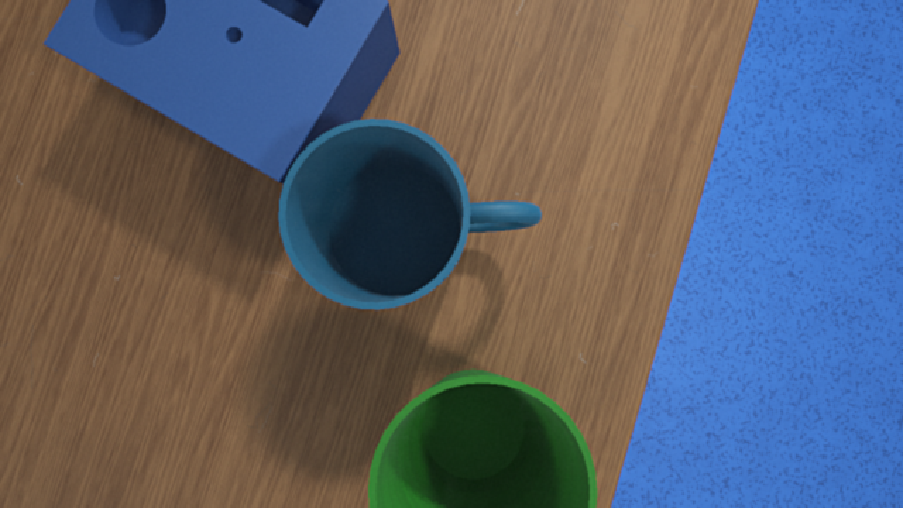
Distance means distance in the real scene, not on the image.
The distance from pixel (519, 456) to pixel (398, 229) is 145 mm.
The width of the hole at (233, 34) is 8 mm.
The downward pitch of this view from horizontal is 87 degrees.
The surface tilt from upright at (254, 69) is 90 degrees.
